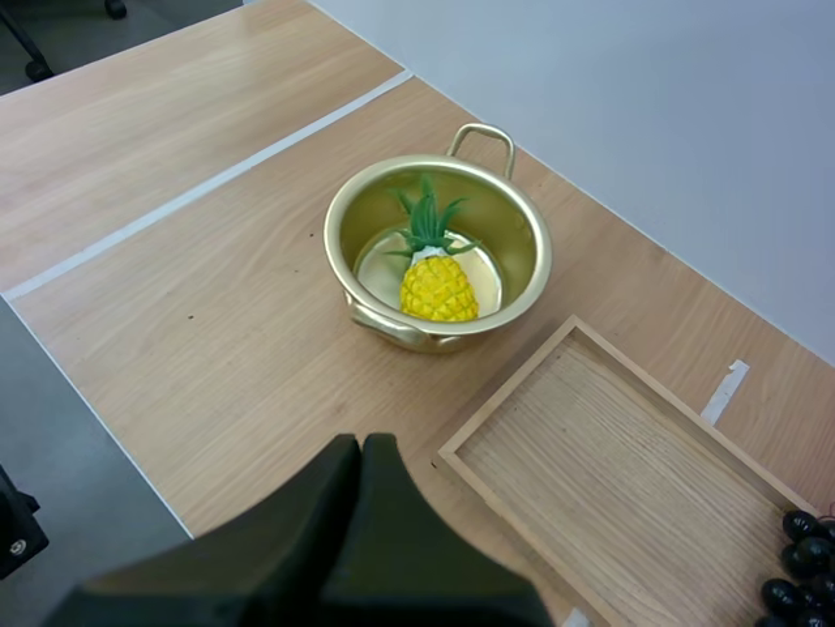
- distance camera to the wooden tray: 0.344 meters
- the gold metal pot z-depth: 0.416 meters
